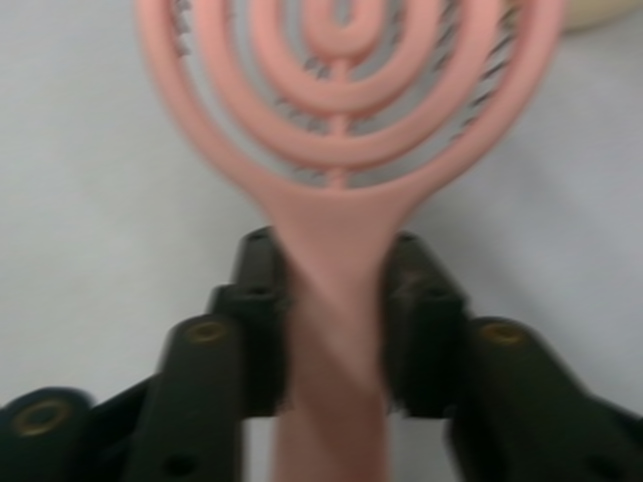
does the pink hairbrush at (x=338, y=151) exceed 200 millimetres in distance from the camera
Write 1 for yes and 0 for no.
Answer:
0
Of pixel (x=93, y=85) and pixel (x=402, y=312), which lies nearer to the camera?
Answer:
pixel (x=402, y=312)
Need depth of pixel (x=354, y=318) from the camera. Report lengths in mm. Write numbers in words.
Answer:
eighty-seven millimetres
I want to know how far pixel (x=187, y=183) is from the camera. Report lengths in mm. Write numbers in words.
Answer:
one hundred fifty-seven millimetres
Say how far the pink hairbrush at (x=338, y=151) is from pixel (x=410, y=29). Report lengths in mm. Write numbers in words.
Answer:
twenty-six millimetres
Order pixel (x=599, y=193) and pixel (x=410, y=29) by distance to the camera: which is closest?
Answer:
pixel (x=410, y=29)
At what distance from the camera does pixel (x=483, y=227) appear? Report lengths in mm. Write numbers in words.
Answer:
one hundred sixty millimetres
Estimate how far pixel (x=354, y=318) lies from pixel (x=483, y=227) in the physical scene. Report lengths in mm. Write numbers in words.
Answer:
ninety-one millimetres
